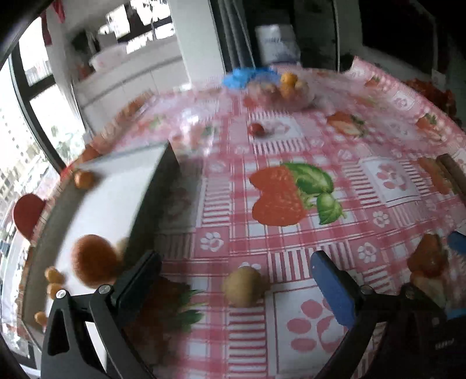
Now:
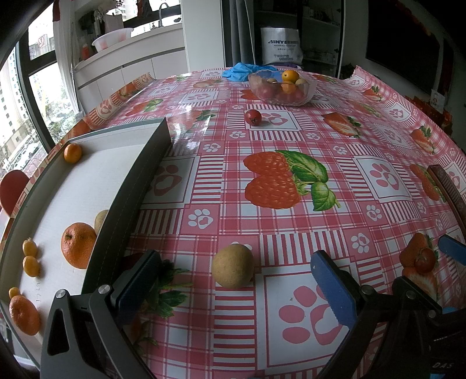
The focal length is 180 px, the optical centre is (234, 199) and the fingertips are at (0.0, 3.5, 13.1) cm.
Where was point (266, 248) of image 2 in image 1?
[274, 266]
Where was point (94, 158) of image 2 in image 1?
[104, 183]
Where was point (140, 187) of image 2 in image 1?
[153, 213]
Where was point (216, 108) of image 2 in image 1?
[218, 122]
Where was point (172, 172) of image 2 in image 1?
[181, 195]
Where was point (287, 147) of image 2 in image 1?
[291, 158]
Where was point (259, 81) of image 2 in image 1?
[258, 90]
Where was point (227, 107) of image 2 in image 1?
[229, 120]
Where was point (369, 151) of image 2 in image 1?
[374, 151]
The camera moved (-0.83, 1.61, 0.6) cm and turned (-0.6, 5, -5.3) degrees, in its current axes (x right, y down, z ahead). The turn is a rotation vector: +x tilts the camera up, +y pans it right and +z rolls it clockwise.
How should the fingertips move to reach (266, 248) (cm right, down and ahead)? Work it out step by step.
Match in image 1: (274, 266)
Lens distortion: too large to triangulate
Estimated depth ≈ 12.1 cm
Right of the camera = (x - centre x) × depth / focal length = (266 - 234) × 12.1 / 180 = 2.2 cm
Down from the camera = (y - centre y) × depth / focal length = (248 - 199) × 12.1 / 180 = 3.3 cm
Offset = (right, down, depth) - fingertips = (2.2, 3.3, 12.1) - (0.0, 3.5, 13.1) = (2.2, -0.2, -1.0) cm
Is that point where the fingertips would close? maybe
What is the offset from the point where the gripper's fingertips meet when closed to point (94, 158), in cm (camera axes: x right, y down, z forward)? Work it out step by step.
Match in image 1: (104, 183)
Lens distortion: too large to triangulate
Estimated depth ≈ 20.7 cm
Right of the camera ≈ -21.5 cm
Down from the camera ≈ -6.3 cm
Offset = (right, down, depth) - fingertips = (-21.5, -6.3, 20.7) - (0.0, 3.5, 13.1) = (-21.5, -9.8, 7.6) cm
Is that point where the fingertips would close? no
